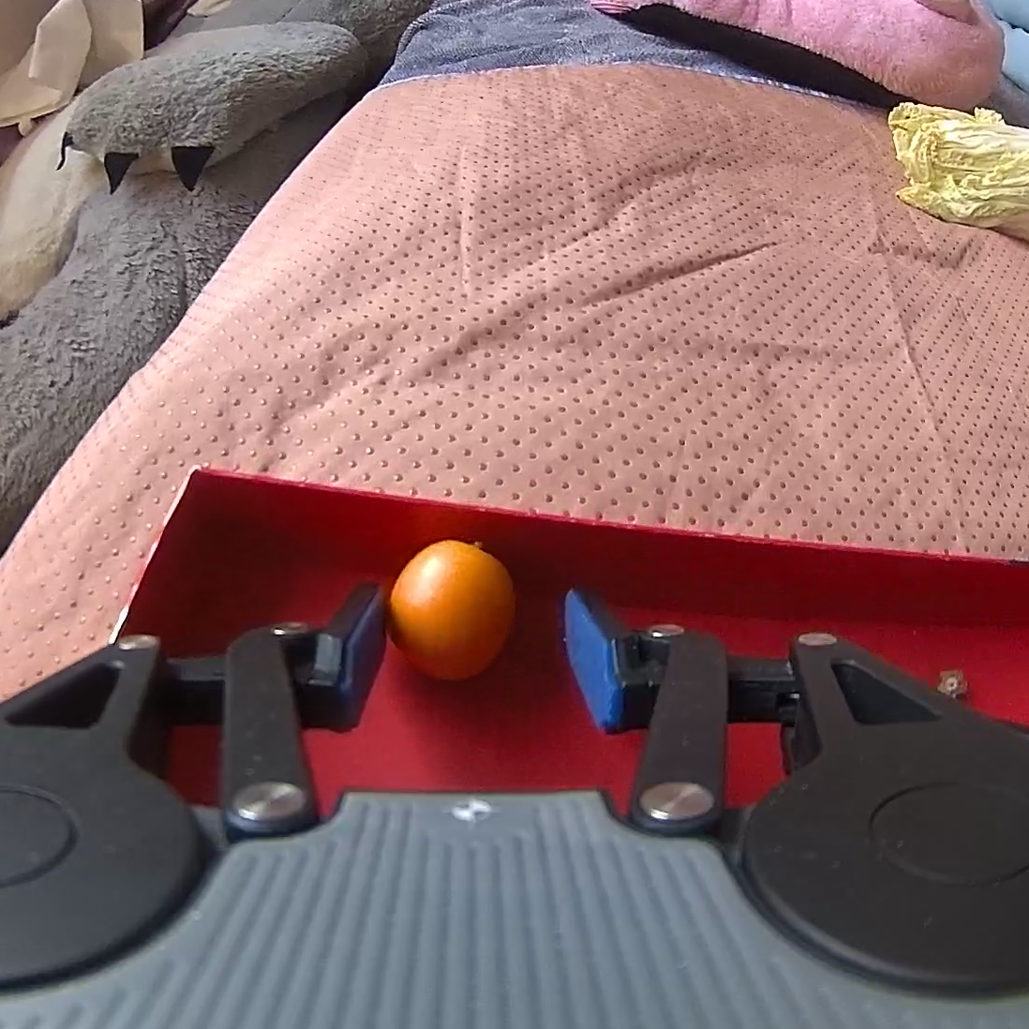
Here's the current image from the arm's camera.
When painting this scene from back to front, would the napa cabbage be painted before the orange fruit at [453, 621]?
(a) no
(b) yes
b
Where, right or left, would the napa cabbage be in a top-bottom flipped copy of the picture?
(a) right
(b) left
a
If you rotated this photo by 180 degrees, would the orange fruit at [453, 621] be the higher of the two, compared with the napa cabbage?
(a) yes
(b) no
a
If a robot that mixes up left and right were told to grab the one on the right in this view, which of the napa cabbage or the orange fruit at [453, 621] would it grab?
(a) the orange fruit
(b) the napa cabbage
a
